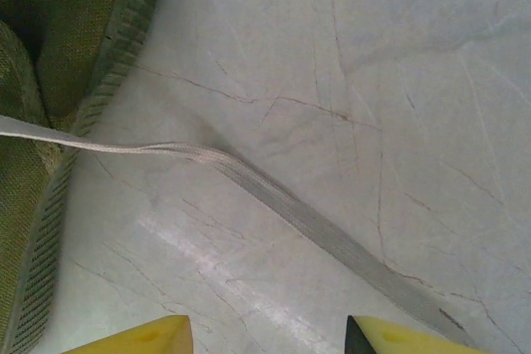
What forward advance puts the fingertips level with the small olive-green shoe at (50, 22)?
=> approximately 2.8in
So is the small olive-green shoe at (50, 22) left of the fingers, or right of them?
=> left
